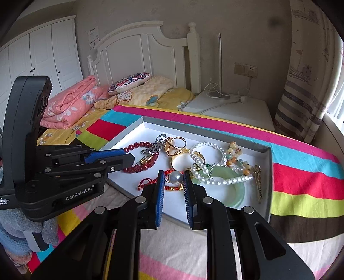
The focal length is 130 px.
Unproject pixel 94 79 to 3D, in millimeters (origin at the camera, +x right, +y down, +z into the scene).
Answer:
(-750, -594, 992)

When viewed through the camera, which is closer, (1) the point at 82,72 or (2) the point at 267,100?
(2) the point at 267,100

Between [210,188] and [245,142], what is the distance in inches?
4.12

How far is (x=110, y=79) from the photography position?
1341mm

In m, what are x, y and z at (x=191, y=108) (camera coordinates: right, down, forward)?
(0.102, -0.187, 0.716)

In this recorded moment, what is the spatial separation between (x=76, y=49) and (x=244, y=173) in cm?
256.8

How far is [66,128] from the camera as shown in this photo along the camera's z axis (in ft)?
2.55

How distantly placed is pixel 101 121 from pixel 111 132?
10.0 centimetres

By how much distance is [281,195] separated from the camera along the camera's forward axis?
145mm

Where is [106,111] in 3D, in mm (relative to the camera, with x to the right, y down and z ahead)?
(-495, -232, 886)

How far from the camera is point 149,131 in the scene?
0.30 meters

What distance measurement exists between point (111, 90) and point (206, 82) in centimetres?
73.6

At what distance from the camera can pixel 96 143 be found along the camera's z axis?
11.72 inches

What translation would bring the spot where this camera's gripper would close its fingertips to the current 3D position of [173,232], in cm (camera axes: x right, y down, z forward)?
(0.0, 7.5, 0.7)

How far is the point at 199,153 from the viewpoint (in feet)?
0.74

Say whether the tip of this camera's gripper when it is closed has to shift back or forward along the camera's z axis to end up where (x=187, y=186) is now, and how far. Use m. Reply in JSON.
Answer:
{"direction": "back", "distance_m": 0.033}

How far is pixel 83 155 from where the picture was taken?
14.0 cm

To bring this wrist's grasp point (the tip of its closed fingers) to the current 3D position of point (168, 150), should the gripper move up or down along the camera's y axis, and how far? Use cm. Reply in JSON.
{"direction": "up", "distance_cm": 2.2}

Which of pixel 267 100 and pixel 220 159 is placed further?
pixel 267 100

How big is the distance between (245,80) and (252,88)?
0.249ft

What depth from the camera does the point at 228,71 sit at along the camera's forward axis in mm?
800

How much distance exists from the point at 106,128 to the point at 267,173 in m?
0.40

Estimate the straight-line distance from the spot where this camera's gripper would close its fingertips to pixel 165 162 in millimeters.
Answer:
100

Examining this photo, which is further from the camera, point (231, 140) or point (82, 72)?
point (82, 72)

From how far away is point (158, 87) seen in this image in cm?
91.5

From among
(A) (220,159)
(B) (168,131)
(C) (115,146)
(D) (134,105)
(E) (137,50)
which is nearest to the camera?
(A) (220,159)

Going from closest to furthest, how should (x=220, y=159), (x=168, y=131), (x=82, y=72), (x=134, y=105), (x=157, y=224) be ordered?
(x=157, y=224) → (x=220, y=159) → (x=168, y=131) → (x=134, y=105) → (x=82, y=72)
